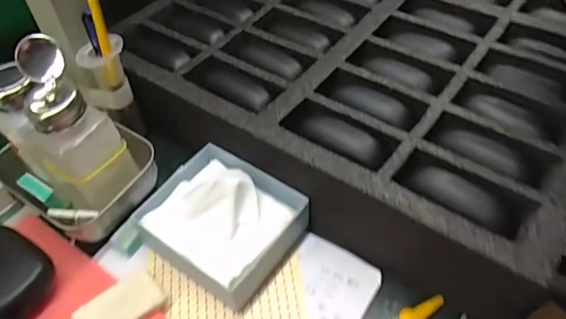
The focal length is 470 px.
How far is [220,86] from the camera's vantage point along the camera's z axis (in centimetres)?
41.8

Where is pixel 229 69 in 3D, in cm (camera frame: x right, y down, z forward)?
(-5.0, -8.3, 43.0)

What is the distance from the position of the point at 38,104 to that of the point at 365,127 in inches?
9.80

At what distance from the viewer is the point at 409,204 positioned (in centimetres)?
32.4

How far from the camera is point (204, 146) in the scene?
0.419m

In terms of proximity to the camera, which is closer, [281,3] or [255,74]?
[255,74]

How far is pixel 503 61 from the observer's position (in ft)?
1.488

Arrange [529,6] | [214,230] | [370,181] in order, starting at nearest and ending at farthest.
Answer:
[370,181] → [214,230] → [529,6]

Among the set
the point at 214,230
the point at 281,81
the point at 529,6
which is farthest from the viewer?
the point at 529,6

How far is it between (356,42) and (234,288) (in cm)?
25.4

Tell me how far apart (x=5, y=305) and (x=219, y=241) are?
0.162m

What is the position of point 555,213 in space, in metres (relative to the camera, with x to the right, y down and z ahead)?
(0.179, 0.035, 0.320)

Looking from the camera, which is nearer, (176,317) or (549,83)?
(176,317)

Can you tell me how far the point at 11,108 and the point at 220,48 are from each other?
192mm

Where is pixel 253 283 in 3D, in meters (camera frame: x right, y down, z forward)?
(-0.024, 0.097, 0.363)

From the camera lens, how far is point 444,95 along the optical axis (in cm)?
40.1

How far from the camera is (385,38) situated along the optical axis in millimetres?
451

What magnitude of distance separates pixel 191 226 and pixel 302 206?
3.57 inches

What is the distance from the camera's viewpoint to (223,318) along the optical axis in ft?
1.179

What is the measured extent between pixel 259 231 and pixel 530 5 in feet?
1.158

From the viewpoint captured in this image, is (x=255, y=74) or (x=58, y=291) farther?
(x=255, y=74)

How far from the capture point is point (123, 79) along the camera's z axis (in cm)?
41.5

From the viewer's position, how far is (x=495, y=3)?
488 millimetres
